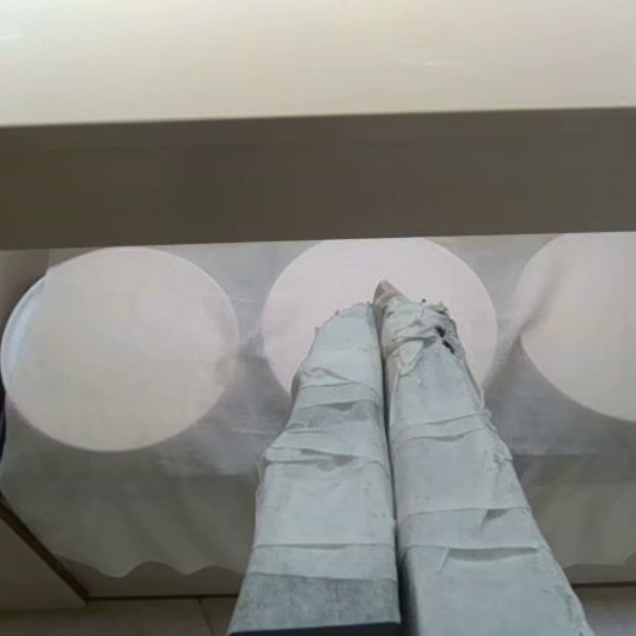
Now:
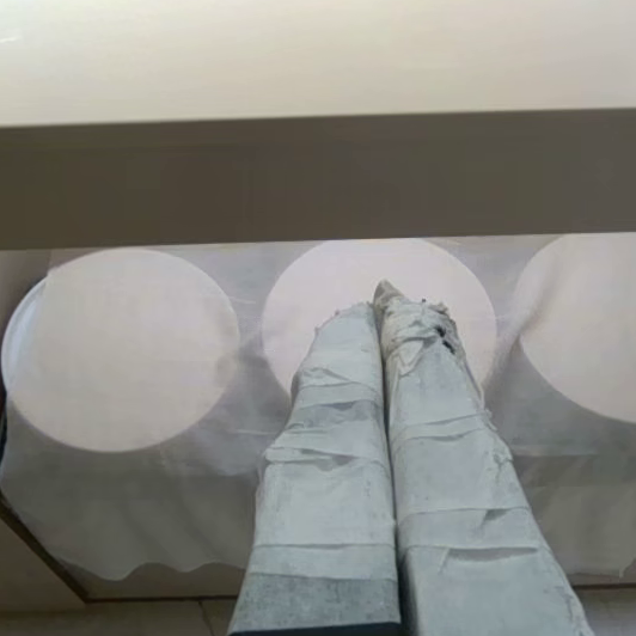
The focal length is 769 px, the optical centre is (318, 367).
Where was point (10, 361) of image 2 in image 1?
[8, 361]
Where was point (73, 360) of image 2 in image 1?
[72, 359]
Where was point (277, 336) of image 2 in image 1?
[278, 335]
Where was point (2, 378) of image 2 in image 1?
[1, 378]
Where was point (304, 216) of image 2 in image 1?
[304, 216]
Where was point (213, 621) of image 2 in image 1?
[213, 619]
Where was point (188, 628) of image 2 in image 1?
[188, 626]
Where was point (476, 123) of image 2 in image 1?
[477, 122]
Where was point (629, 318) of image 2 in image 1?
[630, 317]
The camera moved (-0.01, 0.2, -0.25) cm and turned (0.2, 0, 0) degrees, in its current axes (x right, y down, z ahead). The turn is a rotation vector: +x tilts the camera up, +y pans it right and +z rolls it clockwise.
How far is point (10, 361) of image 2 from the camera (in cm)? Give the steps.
In image 1: (8, 361)
Lens distortion: small
With the camera's turn undone = (8, 361) rotated by (-0.2, 0, 0) degrees = (8, 364)
Shift in y = 364 - 361 = 3 px, too small to triangulate
Estimated depth ≈ 78.7 cm
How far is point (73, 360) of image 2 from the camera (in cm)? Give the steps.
In image 1: (72, 359)
Lens distortion: small
With the camera's turn undone = (72, 359) rotated by (-0.2, 0, 0) degrees = (72, 362)
Shift in y = 362 - 360 = 2 px, too small to triangulate
Estimated depth ≈ 79.0 cm
